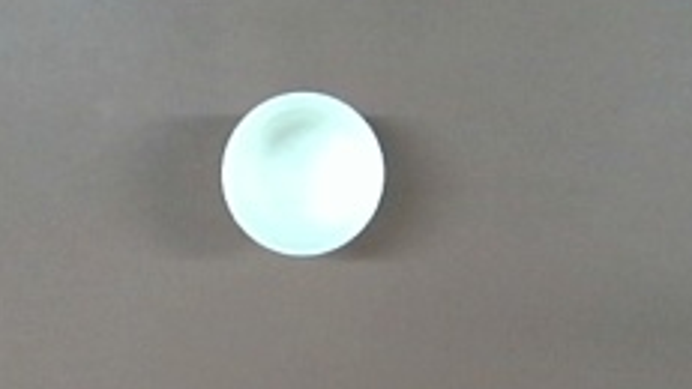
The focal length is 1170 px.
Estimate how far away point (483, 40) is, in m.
0.62
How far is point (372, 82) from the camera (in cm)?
62.4
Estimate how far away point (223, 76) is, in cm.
62.8
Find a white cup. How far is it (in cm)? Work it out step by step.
Location: (304, 166)
Edges: (302, 94), (302, 255)
Span in pixels = 255 - 94 = 161 px
True span ≈ 7.7 cm
Distance = focal length × true span / span in pixels = 1170 × 7.7 / 161 = 56.0 cm
